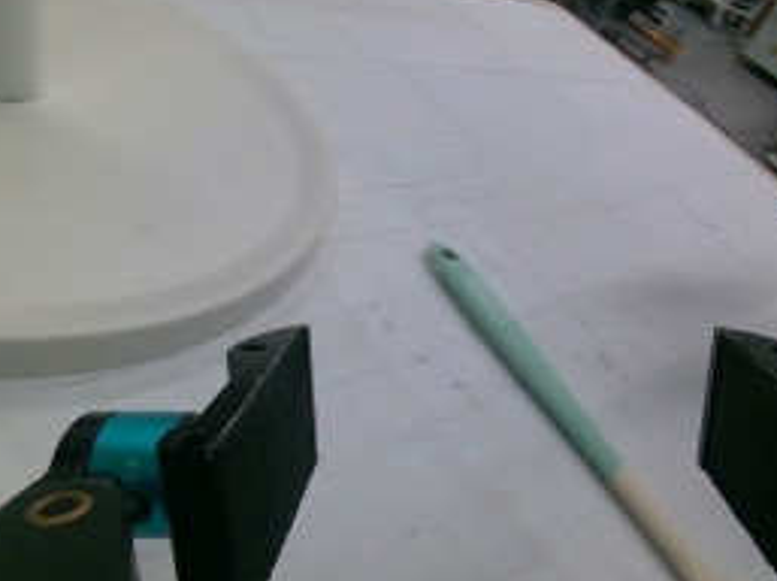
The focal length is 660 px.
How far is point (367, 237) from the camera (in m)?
0.244
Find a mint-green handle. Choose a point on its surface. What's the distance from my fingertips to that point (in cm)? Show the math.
Where the fingertips would meet: pixel (504, 387), depth ≈ 11.4 cm
Mint-green handle: pixel (464, 282), depth ≈ 24.2 cm
Forward = object depth - fingertip depth = 24.2 - 11.4 = 12.8 cm
Right of the fingertips ≈ -0.4 cm
Down from the fingertips ≈ -3.0 cm
Total distance = sqrt(forward^2 + right^2 + down^2) = sqrt(12.8^2 + (-0.4)^2 + (-3.0)^2) = 13.2 cm
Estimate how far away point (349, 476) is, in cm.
17.0
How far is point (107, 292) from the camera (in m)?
0.163
